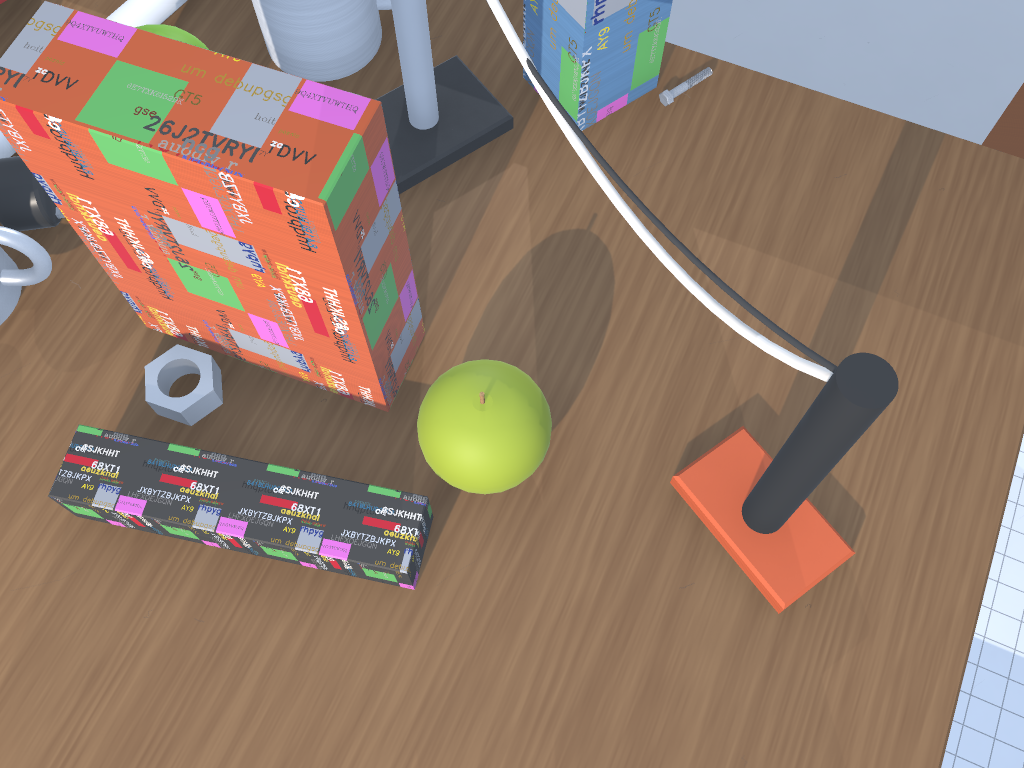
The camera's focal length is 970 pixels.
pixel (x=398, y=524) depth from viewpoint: 50 cm
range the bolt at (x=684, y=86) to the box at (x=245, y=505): 40 cm
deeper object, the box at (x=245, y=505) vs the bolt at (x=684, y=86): the bolt
